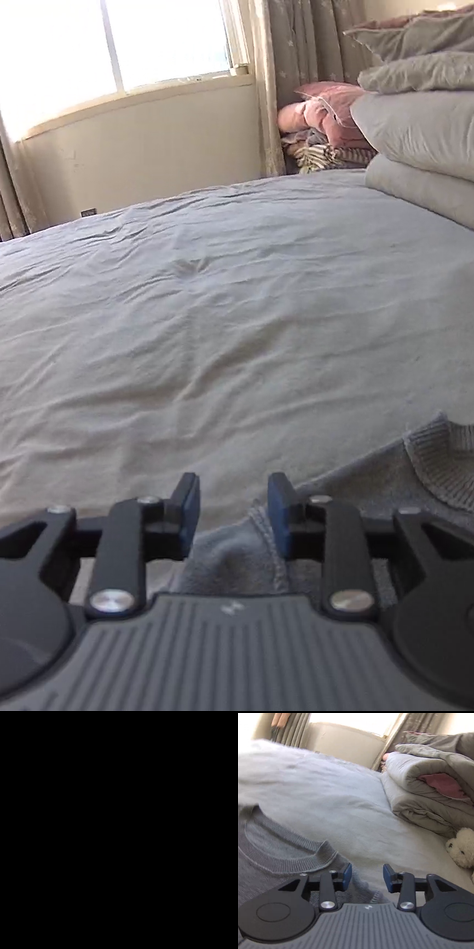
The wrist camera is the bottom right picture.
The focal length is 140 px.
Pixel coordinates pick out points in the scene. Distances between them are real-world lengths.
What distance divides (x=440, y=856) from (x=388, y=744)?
77.81 inches

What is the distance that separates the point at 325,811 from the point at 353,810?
0.079m

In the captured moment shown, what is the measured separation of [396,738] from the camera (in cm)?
164.2

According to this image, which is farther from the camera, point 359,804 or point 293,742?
point 293,742

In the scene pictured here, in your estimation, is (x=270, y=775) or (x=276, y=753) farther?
(x=276, y=753)

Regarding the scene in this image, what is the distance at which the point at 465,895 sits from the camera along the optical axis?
4.7 centimetres

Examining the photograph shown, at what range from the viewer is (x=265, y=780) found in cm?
32.0

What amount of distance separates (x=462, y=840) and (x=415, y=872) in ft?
0.700

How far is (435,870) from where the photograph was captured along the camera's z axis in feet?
0.808

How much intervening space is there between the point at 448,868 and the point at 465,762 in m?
0.306

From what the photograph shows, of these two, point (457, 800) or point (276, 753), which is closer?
point (457, 800)

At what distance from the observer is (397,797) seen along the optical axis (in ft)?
1.455

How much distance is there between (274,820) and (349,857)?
14.9 cm

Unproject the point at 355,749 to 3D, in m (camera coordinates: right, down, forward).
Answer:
(-0.030, -1.338, 1.927)

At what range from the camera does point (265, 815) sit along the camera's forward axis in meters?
0.205

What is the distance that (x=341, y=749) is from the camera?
6.372 feet

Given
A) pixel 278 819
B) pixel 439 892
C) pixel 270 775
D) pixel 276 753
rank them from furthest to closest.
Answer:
pixel 276 753 → pixel 270 775 → pixel 278 819 → pixel 439 892

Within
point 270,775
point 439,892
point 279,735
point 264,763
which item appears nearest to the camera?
point 439,892

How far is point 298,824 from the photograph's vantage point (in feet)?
0.744

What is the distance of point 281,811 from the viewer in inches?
9.34

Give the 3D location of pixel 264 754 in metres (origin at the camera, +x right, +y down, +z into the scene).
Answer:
(-0.575, -0.469, 0.585)

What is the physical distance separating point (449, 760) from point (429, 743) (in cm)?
34.9

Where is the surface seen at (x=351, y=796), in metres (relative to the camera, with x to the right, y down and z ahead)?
(-0.016, -0.107, 0.410)
